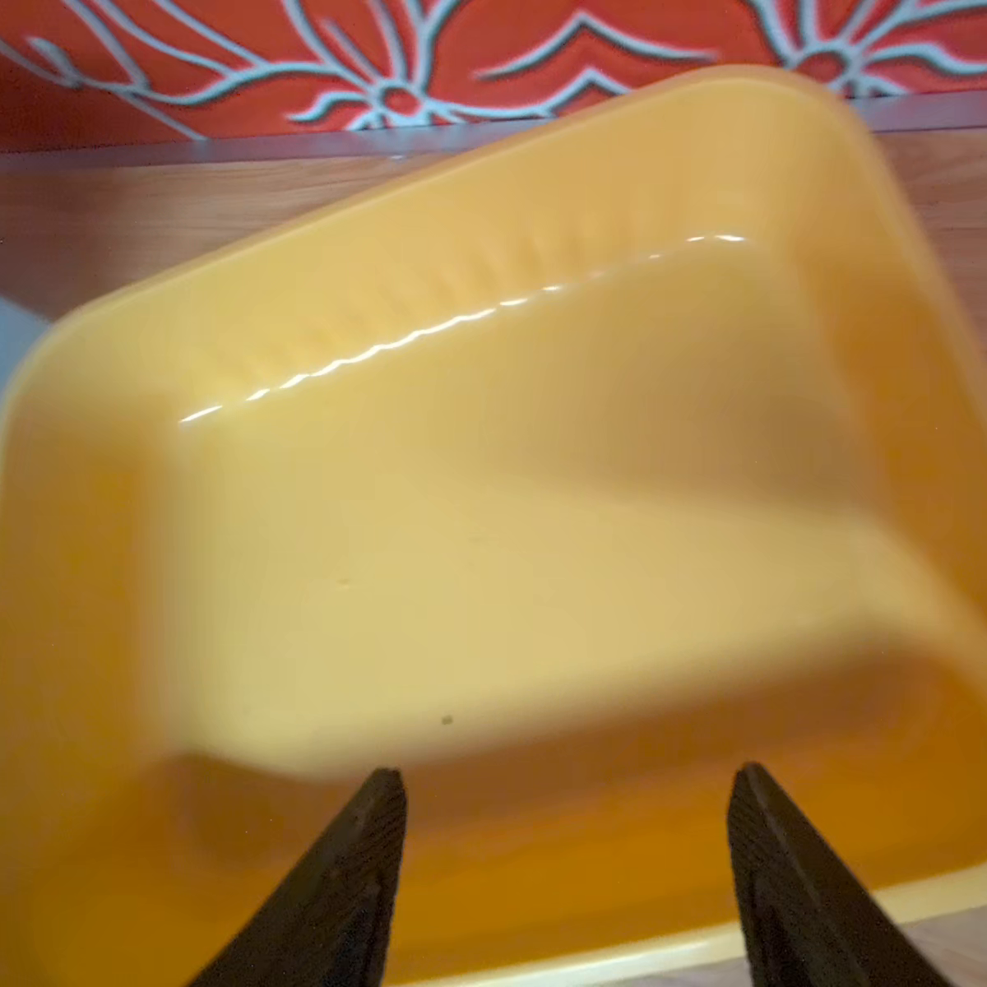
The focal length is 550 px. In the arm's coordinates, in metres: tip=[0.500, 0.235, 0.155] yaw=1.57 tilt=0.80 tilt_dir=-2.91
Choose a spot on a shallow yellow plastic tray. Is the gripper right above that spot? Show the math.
Shallow yellow plastic tray: at (539, 488)
Going straight down, the gripper lands at: (649, 730)
Gap right in the picture ≈ -0.045 m
Gap up in the picture ≈ 0.092 m
Picture right, in the arm's axes = (cos(yaw), sin(yaw)) = (cos(1.57), sin(1.57)) = (0.001, 1.000)
Picture up, in the arm's axes = (-sin(yaw), cos(yaw)) = (-1.000, 0.001)
Move = gap right * picture right + gap up * picture up = -0.045 * (0.001, 1.000) + 0.092 * (-1.000, 0.001) = (-0.092, -0.045) m
Target = tip + move = (0.500, 0.235) + (-0.092, -0.045) = (0.408, 0.190) m
Distance to move = sqrt((-0.092)^2 + (-0.045)^2) = 0.102 m
Lined up (within 0.02 m)? 0.102 >= 0.02, so no
